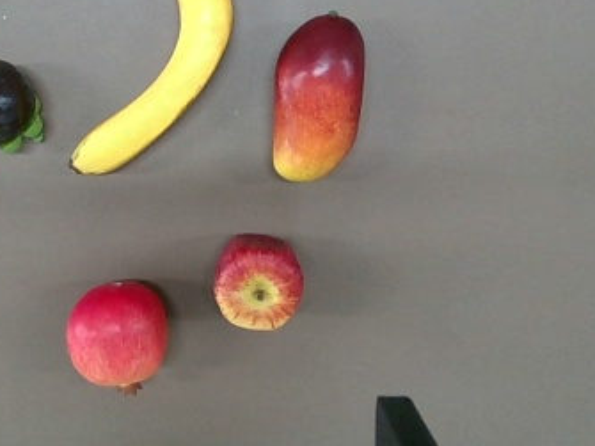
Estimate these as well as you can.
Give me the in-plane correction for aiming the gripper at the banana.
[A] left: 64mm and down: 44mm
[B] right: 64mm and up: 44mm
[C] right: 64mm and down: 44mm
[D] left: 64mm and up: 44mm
[D]
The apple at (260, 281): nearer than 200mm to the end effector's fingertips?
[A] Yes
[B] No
[B]
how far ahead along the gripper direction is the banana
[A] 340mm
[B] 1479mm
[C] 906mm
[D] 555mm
[A]
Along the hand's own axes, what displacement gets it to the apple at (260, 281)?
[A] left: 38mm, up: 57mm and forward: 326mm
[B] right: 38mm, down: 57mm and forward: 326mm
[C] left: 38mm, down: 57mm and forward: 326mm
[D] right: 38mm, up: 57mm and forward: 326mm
[B]
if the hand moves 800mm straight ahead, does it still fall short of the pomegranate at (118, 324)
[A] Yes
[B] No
[B]
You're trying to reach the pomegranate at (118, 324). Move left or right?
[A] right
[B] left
[B]
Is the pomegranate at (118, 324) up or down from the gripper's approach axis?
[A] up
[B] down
[B]
